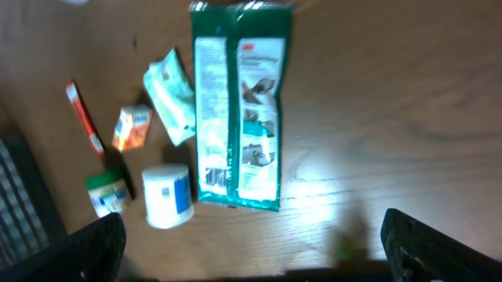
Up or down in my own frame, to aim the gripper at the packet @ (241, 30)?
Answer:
up
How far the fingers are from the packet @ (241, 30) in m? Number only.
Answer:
0.314
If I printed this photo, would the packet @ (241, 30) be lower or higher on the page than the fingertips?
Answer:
higher
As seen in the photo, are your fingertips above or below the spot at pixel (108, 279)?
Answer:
above
